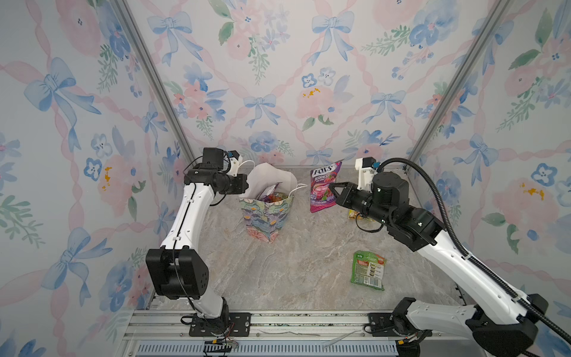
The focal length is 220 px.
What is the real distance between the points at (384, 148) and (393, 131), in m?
0.107
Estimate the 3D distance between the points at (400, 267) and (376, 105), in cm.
69.9
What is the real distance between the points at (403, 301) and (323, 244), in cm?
35.0
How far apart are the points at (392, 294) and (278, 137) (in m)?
0.845
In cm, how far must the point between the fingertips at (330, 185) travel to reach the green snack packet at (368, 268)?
42.8
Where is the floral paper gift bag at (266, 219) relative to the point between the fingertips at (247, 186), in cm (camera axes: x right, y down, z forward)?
7.1, 12.4, -1.2
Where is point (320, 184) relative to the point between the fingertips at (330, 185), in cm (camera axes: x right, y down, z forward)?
-2.4, -0.6, 3.7
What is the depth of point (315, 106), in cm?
99.9
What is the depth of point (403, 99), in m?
0.973
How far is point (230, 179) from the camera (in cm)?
70.8
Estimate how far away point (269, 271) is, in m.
0.879
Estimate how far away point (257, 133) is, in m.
1.102
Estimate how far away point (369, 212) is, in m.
0.540
